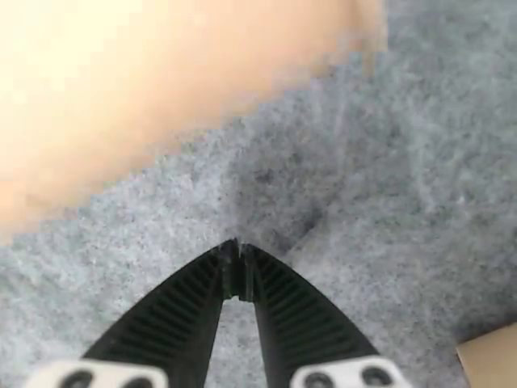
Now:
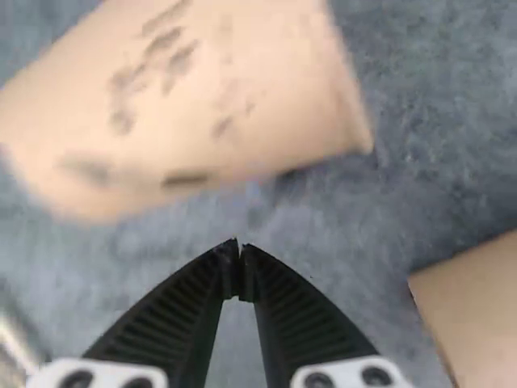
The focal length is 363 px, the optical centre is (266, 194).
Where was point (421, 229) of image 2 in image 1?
[472, 284]
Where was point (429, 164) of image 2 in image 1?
[486, 205]
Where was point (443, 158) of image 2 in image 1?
[504, 198]
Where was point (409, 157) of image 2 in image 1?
[460, 197]
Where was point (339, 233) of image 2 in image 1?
[370, 289]
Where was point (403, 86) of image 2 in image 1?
[456, 111]
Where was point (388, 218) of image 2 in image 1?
[432, 271]
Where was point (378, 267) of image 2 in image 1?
[417, 328]
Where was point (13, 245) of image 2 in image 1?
out of view
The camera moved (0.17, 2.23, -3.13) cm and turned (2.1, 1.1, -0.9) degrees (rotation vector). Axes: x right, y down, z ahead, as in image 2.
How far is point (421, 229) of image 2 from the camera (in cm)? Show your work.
Match in image 1: (472, 284)
Lens distortion: small
Without the rotation = (472, 284) rotated by (-2.1, -1.1, 0.9) degrees = (463, 300)
Parallax in y = 300 - 229 = 71 px
Pixels from centre = 300 - 194 = 106 px
Depth = (focal length × move down - pixels from centre × move ahead) / parallax = (363 × 2.23 - 106 × (-3.13)) / 71 = (809.49 - (-331.78)) / 71 = 1141.27 / 71 = 16.1 cm
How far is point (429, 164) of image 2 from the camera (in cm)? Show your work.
Match in image 1: (486, 205)
Lens distortion: small
Without the rotation = (486, 205) rotated by (-2.1, -1.1, 0.9) degrees = (477, 222)
Parallax in y = 222 - 164 = 58 px
Pixels from centre = 222 - 194 = 28 px
Depth = (focal length × move down - pixels from centre × move ahead) / parallax = (363 × 2.23 - 28 × (-3.13)) / 58 = (809.49 - (-87.64)) / 58 = 897.13 / 58 = 15.5 cm
